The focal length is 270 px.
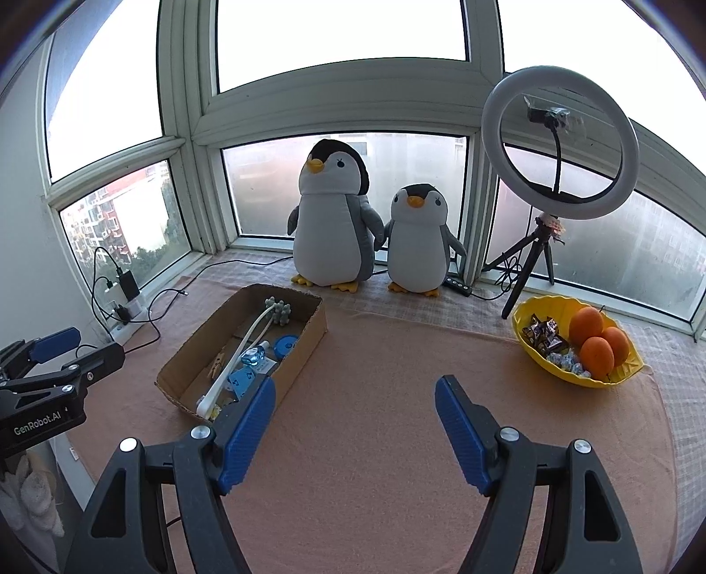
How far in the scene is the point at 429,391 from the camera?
0.36m

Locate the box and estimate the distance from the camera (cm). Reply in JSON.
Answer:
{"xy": [305, 358], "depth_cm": 40.4}

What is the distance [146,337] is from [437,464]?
59.8cm

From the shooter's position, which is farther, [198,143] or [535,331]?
[198,143]

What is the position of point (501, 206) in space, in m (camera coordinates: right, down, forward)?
(0.305, -0.207, 0.479)

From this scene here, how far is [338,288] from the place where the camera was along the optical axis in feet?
1.88

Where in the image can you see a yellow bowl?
[618, 375]

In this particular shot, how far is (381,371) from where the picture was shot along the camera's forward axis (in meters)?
0.40

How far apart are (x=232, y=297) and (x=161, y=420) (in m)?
0.25

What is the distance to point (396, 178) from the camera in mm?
529

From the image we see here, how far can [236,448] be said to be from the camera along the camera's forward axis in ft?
0.23

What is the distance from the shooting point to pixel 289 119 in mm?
463

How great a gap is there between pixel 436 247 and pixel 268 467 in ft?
1.45

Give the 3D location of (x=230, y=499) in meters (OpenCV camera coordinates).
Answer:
(-0.148, 0.231, 0.243)

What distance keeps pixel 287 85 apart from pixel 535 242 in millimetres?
579

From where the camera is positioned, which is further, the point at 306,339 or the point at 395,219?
the point at 395,219

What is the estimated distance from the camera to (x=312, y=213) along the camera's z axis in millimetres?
502

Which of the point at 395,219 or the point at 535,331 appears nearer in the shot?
the point at 535,331

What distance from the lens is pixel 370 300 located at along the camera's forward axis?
536 millimetres
